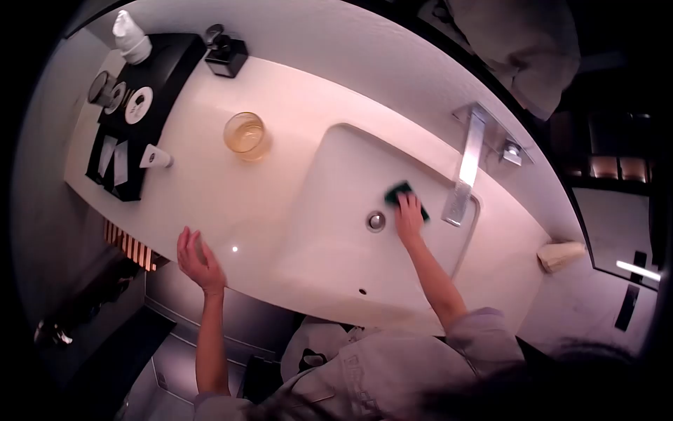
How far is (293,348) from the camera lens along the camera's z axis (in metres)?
0.445

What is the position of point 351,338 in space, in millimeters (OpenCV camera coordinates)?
(30, 270, 428)

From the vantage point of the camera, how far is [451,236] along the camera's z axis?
0.557m

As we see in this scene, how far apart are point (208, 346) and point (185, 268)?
0.544ft

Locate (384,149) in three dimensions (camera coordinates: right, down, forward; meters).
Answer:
(0.123, -0.180, 0.542)

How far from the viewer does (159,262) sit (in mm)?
690

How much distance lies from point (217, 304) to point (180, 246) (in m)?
0.142

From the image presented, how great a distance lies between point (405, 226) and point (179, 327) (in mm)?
1769

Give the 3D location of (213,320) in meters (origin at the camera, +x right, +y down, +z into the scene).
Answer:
(-0.243, 0.201, 0.335)

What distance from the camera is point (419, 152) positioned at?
1.459 ft

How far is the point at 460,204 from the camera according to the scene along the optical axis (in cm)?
29.8

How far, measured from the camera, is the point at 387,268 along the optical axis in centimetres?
60.3

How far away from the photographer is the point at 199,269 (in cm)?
35.5

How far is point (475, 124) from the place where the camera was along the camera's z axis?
291 mm

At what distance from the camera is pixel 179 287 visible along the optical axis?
1.156 metres
